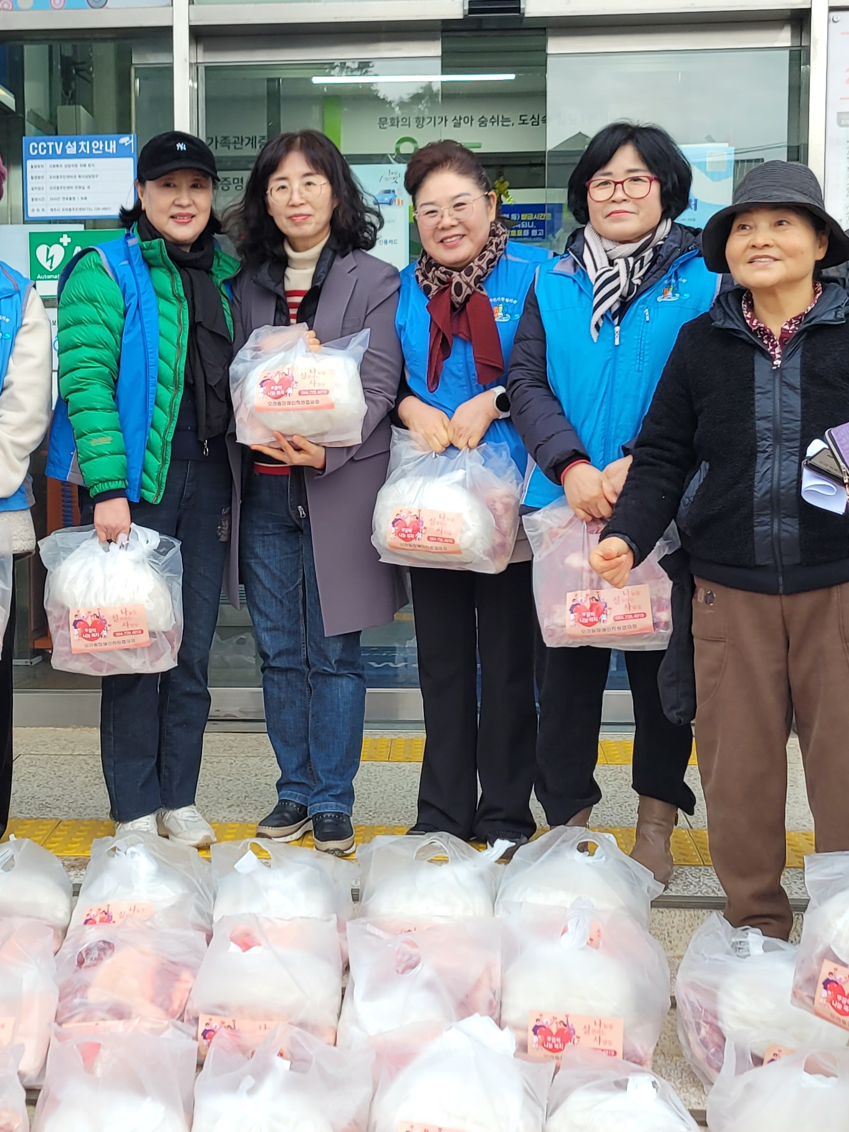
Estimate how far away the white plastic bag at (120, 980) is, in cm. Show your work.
Edges: (55, 957), (202, 957)
Physical span ≈ 31.9 cm
Span in the image = 202 − 55 = 147 px
Focal length ≈ 1530 px
Depth = focal length × physical span / span in the image = 1530 × 31.9 / 147 = 332.0 cm
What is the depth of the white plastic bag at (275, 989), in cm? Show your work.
Edges: (193, 985), (342, 984)
Physical span ≈ 31.3 cm
Span in the image = √((342 − 193)² + (985 − 984)²) = 149 px
Depth = focal length × physical span / span in the image = 1530 × 31.3 / 149 = 321.4 cm
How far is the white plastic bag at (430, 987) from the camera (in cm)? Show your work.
Edges: (349, 977), (501, 977)
Physical span ≈ 32.0 cm
Span in the image = 501 − 349 = 152 px
Depth = focal length × physical span / span in the image = 1530 × 32.0 / 152 = 322.1 cm
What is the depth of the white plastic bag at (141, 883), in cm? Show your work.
Edges: (78, 896), (213, 896)
Physical span ≈ 31.5 cm
Span in the image = 213 − 78 = 135 px
Depth = focal length × physical span / span in the image = 1530 × 31.5 / 135 = 357.0 cm
